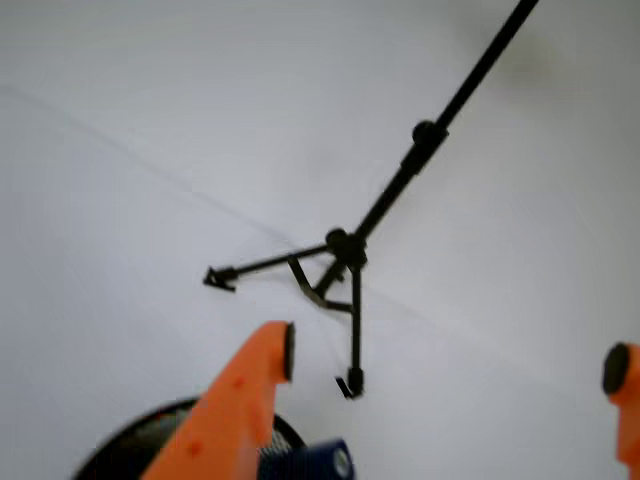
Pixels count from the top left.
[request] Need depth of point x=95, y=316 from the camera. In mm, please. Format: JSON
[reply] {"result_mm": 251}
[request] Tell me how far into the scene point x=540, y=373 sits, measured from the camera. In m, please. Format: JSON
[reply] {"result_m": 0.445}
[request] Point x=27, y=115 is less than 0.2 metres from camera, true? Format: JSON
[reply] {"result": false}
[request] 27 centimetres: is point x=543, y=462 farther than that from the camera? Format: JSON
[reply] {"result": true}
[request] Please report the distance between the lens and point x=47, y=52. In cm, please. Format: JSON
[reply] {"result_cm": 38.5}
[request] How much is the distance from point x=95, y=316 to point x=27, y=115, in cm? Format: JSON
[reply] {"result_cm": 30.7}
